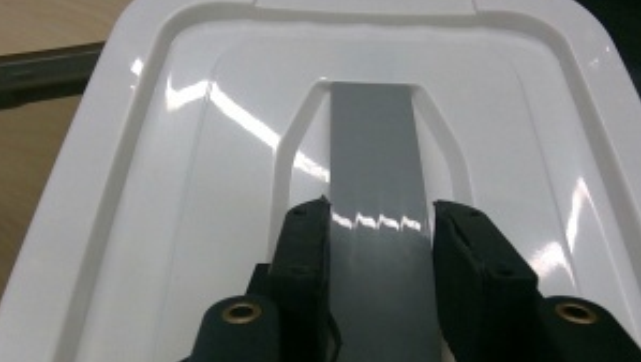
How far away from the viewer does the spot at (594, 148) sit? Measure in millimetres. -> 181 mm.
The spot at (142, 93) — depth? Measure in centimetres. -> 19.3 cm.
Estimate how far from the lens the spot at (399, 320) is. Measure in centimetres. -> 10.6 cm.
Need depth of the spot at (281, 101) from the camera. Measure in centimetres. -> 19.6 cm.
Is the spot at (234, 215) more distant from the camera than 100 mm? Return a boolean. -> True
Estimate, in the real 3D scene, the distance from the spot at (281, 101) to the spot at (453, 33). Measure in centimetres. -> 8.9 cm.
